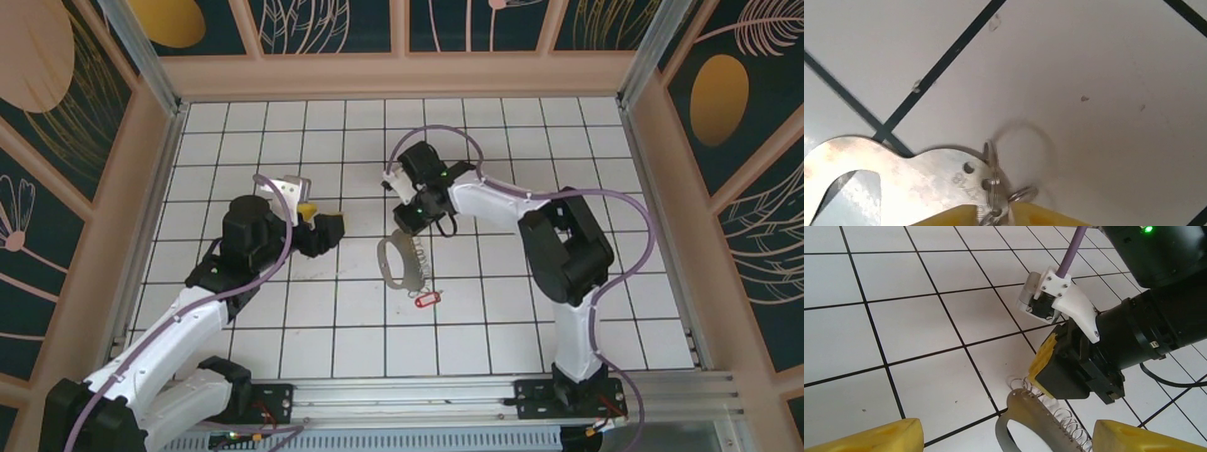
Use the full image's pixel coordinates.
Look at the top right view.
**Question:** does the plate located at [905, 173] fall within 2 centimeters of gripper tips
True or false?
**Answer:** False

